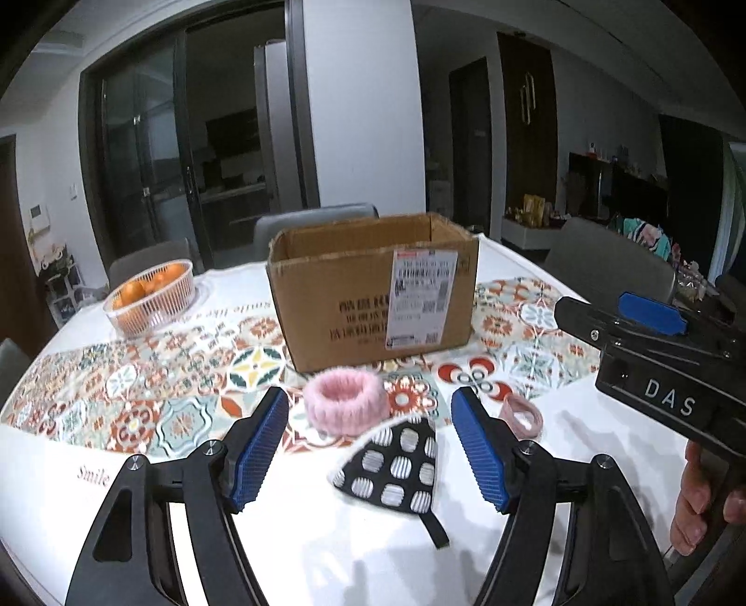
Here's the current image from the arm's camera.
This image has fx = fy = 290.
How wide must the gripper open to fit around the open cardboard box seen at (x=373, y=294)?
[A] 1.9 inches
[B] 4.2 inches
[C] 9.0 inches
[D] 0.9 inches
[C]
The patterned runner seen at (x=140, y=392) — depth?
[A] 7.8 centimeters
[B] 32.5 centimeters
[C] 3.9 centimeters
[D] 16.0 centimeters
[B]
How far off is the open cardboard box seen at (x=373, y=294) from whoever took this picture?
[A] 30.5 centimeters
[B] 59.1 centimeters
[A]
